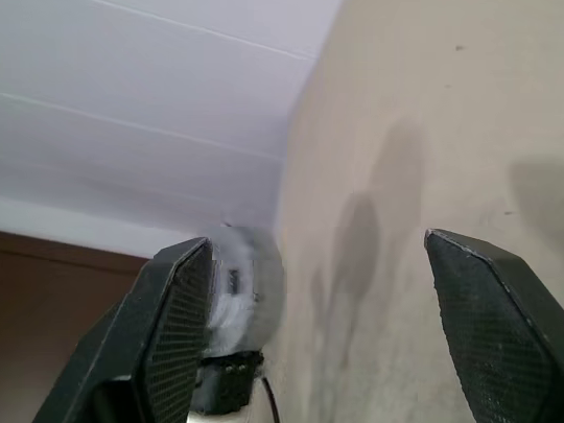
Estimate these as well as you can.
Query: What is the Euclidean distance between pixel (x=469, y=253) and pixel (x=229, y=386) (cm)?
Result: 21.2 cm
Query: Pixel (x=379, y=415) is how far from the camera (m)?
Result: 0.259 m
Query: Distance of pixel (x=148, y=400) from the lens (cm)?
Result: 6.2 cm
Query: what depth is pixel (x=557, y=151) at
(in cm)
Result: 15.8 cm
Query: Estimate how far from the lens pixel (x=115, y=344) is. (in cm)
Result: 6.4 cm
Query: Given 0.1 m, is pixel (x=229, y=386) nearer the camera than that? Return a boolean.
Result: false
